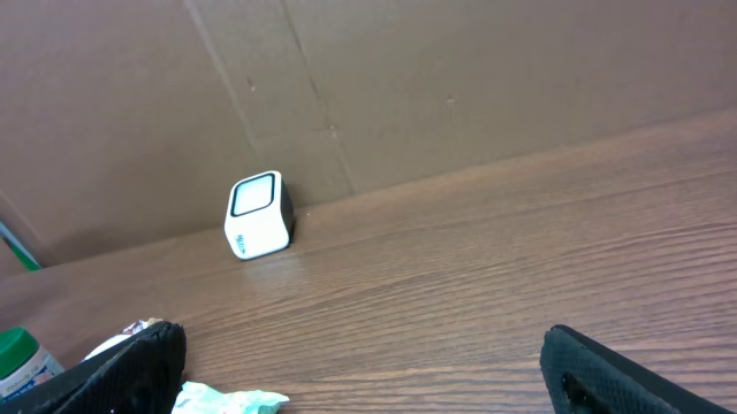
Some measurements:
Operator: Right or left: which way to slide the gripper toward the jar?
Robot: Hmm, left.
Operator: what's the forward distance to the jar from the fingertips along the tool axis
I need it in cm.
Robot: 18.4 centimetres forward.
